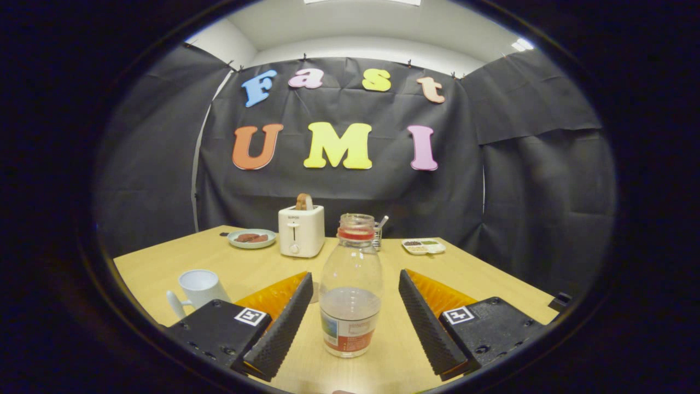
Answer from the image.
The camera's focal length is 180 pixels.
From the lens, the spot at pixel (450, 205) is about 91.6 centimetres away.
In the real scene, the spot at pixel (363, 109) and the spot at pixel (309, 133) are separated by 34.9 centimetres, point to point.
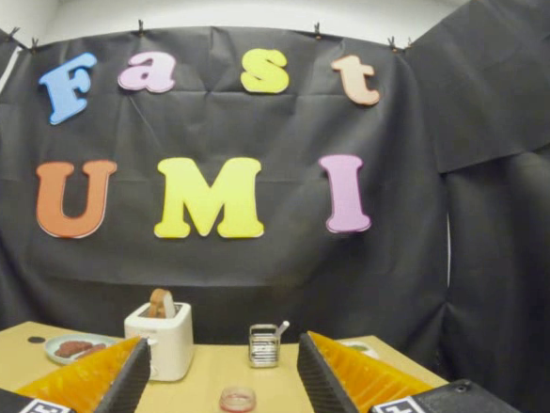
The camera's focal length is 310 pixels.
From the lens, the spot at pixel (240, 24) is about 126.6 centimetres away.
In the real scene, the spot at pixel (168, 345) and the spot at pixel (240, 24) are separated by 153.7 centimetres, point to point.
